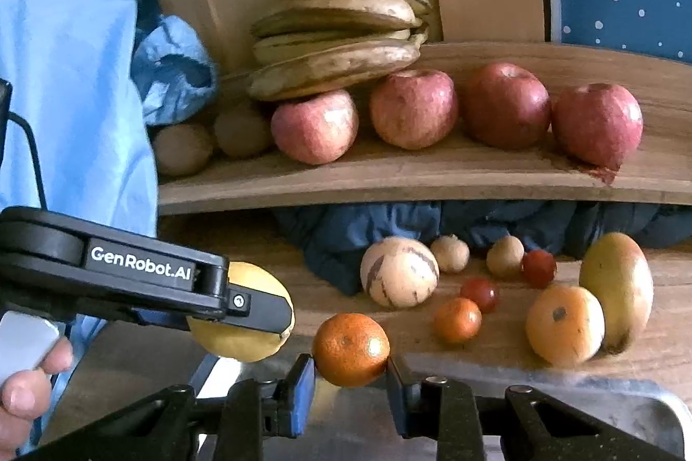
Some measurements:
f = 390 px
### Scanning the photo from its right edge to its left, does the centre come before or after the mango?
after

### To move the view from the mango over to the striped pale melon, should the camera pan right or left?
left

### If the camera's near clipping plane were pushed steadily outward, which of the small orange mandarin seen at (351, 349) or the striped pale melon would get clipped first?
the small orange mandarin

